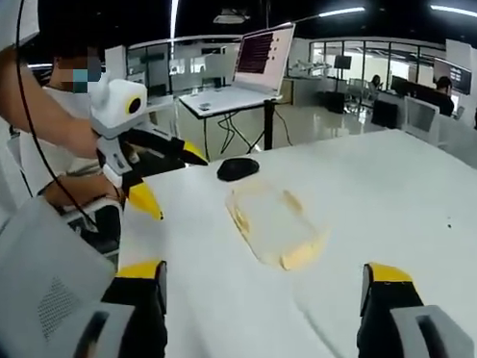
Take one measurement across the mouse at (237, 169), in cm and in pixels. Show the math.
Actual size ≈ 9.3 cm
Opposite edges: (218, 169), (258, 169)
Apparent size = 258 - 218 = 40 px
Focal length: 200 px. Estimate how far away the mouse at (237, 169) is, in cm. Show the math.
Distance from the camera = focal length * actual size / apparent size = 200 * 9.3 / 40 = 46.5 cm
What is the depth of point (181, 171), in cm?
49.2
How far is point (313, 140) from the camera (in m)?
2.878
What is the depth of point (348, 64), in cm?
388.4
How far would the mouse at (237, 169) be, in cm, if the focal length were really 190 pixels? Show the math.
Distance from the camera = focal length * actual size / apparent size = 190 * 9.3 / 40 = 44.2 cm
